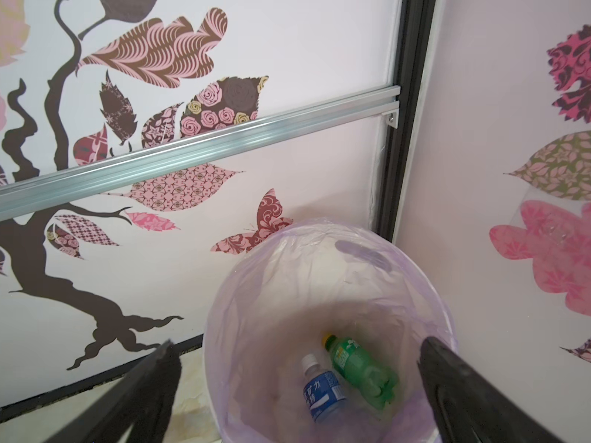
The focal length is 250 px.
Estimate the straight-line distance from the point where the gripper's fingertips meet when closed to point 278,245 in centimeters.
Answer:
26.5

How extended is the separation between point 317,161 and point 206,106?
0.663 ft

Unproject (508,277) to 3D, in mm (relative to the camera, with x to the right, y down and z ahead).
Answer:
(269, 65, 313)

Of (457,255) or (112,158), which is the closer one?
(112,158)

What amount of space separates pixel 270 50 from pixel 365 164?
261mm

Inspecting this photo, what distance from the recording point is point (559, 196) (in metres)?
0.234

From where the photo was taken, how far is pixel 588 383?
0.853 ft

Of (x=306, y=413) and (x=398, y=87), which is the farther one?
(x=306, y=413)

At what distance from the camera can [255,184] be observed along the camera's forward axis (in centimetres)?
43.9

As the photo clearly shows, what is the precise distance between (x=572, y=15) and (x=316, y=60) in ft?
0.814

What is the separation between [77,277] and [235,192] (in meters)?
0.313

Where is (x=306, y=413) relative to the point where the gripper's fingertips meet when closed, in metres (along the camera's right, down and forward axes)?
(0.017, 0.246, 0.321)

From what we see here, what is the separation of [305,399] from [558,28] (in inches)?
20.78

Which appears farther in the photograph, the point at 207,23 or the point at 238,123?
the point at 238,123

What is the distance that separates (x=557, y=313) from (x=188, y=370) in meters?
0.616

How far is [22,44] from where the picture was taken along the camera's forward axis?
247 millimetres

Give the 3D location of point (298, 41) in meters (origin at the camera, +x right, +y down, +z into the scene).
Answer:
(0.004, -0.221, 0.315)

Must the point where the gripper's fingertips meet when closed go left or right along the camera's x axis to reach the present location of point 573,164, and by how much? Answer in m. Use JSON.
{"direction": "right", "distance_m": 0.248}

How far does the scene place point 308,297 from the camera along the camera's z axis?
0.458 m

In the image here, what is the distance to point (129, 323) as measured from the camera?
55.0 cm

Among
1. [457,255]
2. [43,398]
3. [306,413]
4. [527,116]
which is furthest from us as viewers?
[43,398]

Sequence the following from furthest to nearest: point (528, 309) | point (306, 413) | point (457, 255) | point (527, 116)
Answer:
point (306, 413), point (457, 255), point (528, 309), point (527, 116)

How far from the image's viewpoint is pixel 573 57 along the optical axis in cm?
19.5

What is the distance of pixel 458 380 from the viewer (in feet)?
0.242

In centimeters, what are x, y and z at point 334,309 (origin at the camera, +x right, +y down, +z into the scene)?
(7.3, 15.5, 47.8)

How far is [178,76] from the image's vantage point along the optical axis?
303mm

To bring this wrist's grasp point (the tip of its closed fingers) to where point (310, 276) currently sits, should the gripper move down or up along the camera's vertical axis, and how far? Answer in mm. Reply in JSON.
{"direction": "down", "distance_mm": 41}
